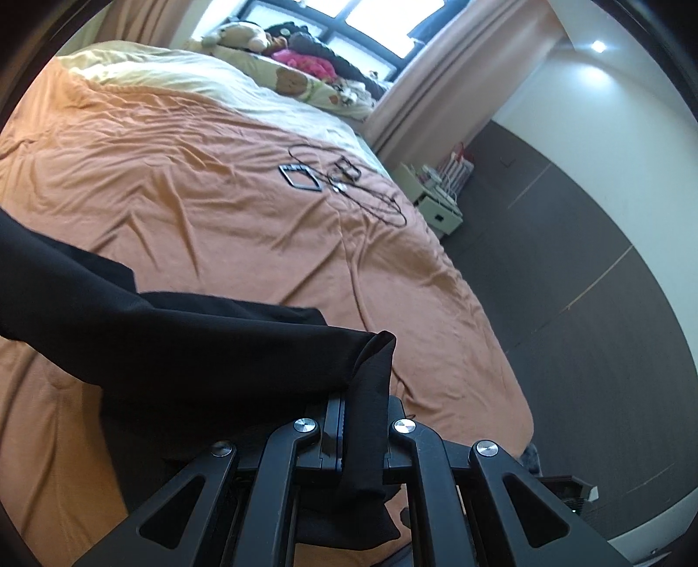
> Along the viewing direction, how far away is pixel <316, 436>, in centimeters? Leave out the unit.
7.5
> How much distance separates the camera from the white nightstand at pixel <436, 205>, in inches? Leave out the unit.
56.2
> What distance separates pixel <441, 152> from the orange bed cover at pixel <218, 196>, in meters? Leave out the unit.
1.611
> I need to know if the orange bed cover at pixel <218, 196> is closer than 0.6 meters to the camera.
yes
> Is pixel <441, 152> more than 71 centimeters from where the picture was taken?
yes
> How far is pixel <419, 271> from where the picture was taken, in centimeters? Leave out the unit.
59.6
